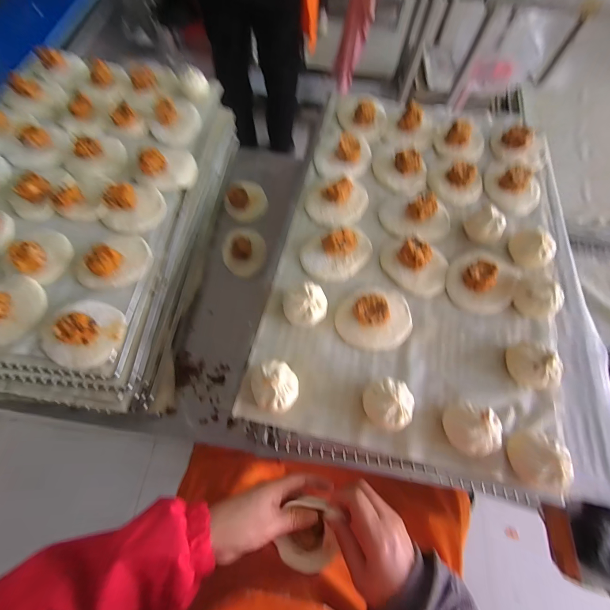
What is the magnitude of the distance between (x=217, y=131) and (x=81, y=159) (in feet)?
0.81

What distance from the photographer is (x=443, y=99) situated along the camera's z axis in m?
1.56

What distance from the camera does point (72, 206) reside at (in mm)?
486

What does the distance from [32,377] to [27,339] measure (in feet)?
0.17

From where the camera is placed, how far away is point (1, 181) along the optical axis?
1.653 feet

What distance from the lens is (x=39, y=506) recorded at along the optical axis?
4.176ft

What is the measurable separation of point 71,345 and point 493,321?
55.7 centimetres

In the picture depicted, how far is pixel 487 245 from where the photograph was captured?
454mm

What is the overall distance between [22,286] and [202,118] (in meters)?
0.42

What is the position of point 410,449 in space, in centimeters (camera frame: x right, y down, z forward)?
(11.9, 16.3, 34.6)

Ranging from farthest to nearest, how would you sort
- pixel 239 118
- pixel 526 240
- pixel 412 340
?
pixel 239 118 > pixel 526 240 > pixel 412 340

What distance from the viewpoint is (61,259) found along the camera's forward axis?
44.9 cm

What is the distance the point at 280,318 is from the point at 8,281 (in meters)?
0.39

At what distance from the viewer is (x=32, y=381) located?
1.352ft

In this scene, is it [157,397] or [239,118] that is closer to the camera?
[157,397]

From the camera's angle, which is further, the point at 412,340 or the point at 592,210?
the point at 592,210

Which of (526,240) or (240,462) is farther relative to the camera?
(240,462)

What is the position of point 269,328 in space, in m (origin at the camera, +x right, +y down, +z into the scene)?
(-0.046, 0.030, 0.402)

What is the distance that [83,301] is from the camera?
16.73 inches

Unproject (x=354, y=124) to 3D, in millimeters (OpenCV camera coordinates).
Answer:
(88, -321, 548)

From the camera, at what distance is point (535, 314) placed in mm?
408

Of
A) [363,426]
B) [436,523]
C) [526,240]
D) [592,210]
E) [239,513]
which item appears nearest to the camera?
[239,513]

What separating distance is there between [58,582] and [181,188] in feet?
1.67
